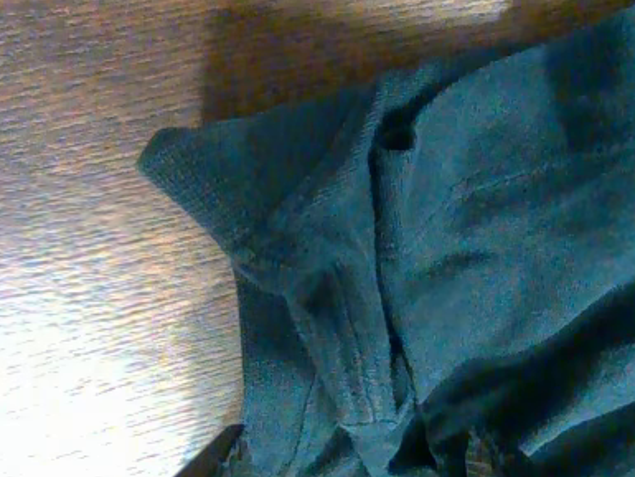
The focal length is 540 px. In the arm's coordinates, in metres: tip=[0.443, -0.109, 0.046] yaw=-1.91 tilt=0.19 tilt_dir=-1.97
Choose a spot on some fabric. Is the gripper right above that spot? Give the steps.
Fabric: pixel (551, 235)
Where the gripper would land: (328, 321)
Gap right in the picture ≈ 0.061 m
Gap up in the picture ≈ 0.017 m
Picture right, in the arm's axes = (cos(yaw), sin(yaw)) = (cos(-1.91), sin(-1.91)) = (-0.333, -0.943)
Picture up, in the arm's axes = (-sin(yaw), cos(yaw)) = (0.943, -0.333)
Move = gap right × picture right + gap up × picture up = 0.061 × (-0.333, -0.943) + 0.017 × (0.943, -0.333) = (-0.004, -0.063) m
New position = tip + move = (0.443, -0.109) + (-0.004, -0.063) = (0.439, -0.172) m
Distance to move = √((-0.004)² + (-0.063)²) = 0.063 m
Lined up (within 0.02 m)? 0.063 ≥ 0.02, so no
